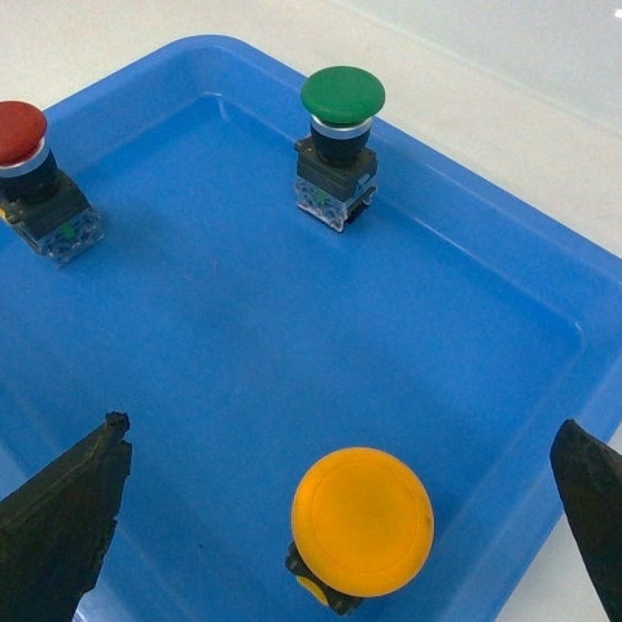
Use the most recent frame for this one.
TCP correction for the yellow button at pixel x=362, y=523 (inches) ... 0.4 to the right / 1.7 down
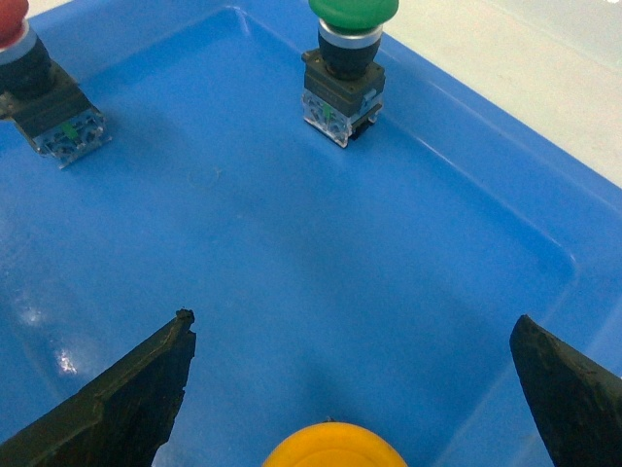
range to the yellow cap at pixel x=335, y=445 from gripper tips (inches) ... 1.1
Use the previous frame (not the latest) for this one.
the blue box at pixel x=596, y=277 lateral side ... right
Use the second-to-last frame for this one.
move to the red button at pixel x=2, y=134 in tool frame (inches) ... 5.3 to the left / 1.2 up / 5.9 forward
